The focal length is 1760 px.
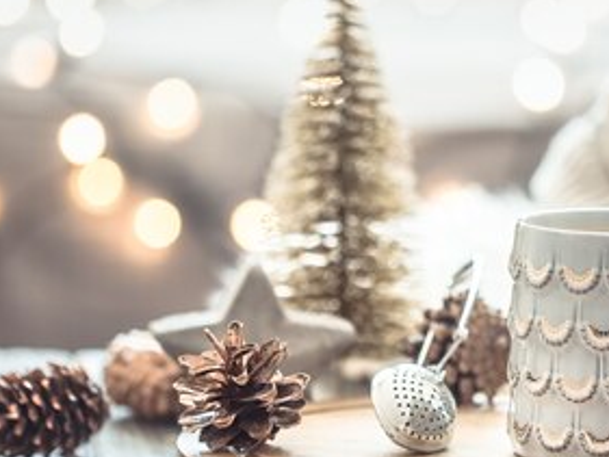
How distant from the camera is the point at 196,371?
870 millimetres

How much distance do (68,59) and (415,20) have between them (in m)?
0.35

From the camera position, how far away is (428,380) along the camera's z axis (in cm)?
87

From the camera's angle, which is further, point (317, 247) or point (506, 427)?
point (317, 247)

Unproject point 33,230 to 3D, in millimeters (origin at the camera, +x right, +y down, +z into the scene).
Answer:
(-266, 2, 1749)

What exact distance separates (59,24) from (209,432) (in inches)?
37.9

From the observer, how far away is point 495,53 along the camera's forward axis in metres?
1.77

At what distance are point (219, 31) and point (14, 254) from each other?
0.30 m

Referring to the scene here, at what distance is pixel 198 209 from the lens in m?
1.74

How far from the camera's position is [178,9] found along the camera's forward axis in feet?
5.80

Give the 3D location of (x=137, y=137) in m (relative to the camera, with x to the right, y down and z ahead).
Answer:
(-0.16, -0.09, 1.73)

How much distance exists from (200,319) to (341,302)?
0.44 ft

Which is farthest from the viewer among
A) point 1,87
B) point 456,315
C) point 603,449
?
point 1,87

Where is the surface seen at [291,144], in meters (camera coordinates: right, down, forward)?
(-0.01, -0.05, 1.14)

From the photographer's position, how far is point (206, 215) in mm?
1738

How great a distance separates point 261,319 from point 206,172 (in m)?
0.72

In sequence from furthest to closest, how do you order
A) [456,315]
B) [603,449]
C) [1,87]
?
1. [1,87]
2. [456,315]
3. [603,449]

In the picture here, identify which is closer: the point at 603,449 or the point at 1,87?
the point at 603,449

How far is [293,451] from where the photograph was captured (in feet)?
2.84

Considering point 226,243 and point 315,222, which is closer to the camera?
point 315,222

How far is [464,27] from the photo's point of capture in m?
1.79

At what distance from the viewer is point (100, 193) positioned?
174 centimetres

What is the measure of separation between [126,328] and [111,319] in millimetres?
18
